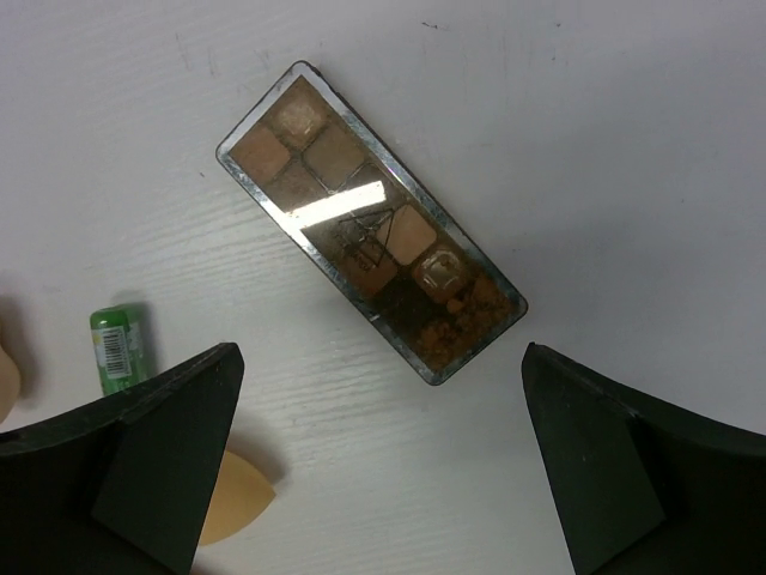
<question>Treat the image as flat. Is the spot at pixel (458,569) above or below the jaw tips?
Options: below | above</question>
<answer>below</answer>
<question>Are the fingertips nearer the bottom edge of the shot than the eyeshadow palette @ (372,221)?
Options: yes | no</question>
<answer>yes</answer>
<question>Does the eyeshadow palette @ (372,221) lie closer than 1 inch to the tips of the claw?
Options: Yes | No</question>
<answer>No</answer>
